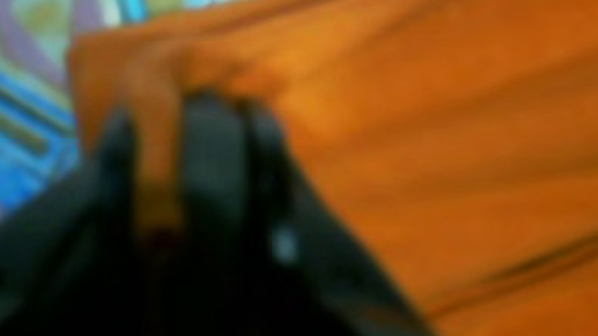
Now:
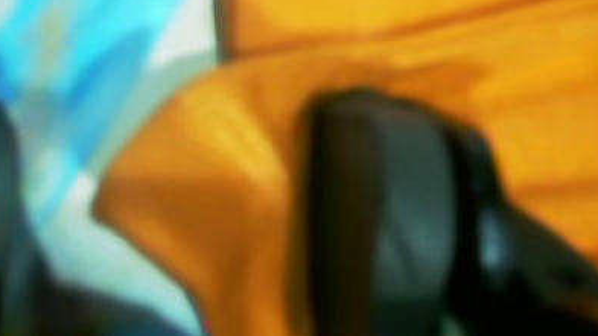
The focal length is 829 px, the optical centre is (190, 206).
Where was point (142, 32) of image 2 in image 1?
out of view
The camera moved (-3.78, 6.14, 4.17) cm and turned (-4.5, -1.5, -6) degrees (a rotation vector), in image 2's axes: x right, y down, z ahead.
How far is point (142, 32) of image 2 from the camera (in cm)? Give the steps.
In image 1: out of view, so can't triangulate
Depth by eye ≈ 12.9 cm
